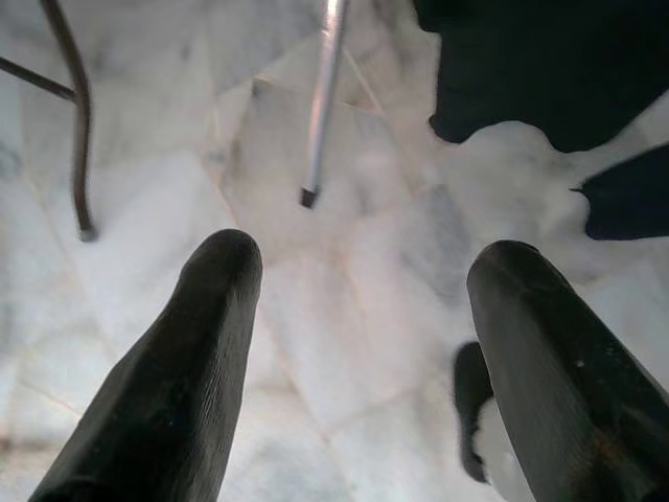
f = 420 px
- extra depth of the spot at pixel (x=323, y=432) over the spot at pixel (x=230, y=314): 53.3 cm
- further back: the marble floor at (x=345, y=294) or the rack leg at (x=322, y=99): The marble floor
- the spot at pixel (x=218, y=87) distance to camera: 71.7 cm
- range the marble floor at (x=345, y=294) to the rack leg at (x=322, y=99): 27.9 cm
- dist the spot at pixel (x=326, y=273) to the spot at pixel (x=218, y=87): 37.4 cm
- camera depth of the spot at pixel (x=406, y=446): 59.6 cm
